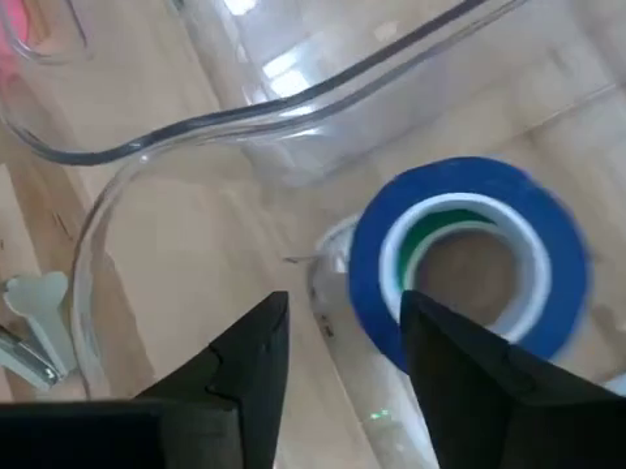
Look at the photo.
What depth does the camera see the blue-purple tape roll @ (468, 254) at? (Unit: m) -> In this image, the depth of the blue-purple tape roll @ (468, 254) is roughly 0.161 m.
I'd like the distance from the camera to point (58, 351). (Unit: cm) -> From the viewpoint of this photo, point (58, 351) is 19.9 cm away.
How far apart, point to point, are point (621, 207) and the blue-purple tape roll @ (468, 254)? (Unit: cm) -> The distance of point (621, 207) from the blue-purple tape roll @ (468, 254) is about 5.4 cm.
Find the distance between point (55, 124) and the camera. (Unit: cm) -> The depth of point (55, 124) is 22.4 cm.
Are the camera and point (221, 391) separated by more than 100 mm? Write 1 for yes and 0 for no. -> 0
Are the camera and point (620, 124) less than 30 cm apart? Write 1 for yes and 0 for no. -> 1
